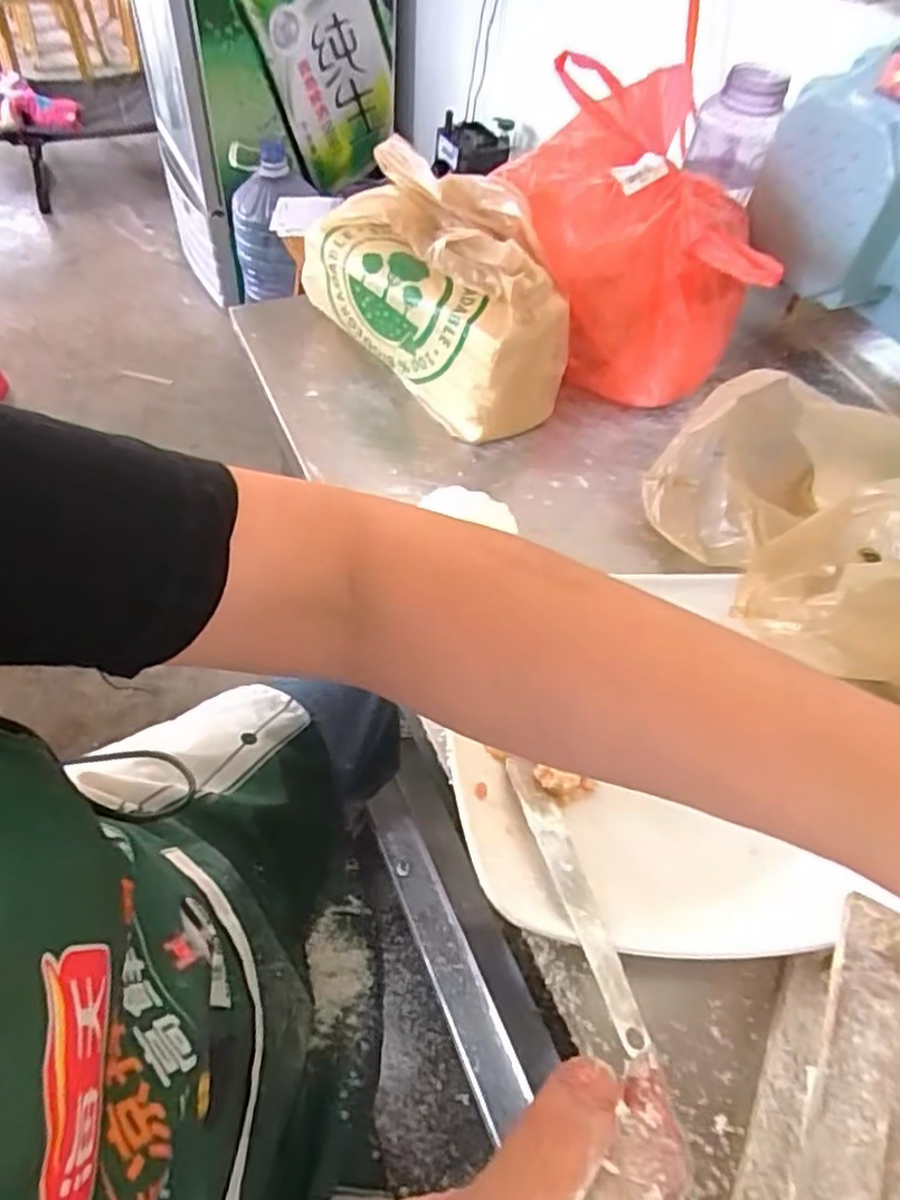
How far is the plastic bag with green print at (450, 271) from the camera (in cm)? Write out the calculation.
Edges: (332, 210), (550, 415)
Real size ~ 25.2 cm
Size in the image = sqrt((550 - 332)**2 + (415 - 210)**2) = 299 px
Focal length ~ 710 px
Depth = focal length * real size / size in the image = 710 * 25.2 / 299 = 59.8 cm
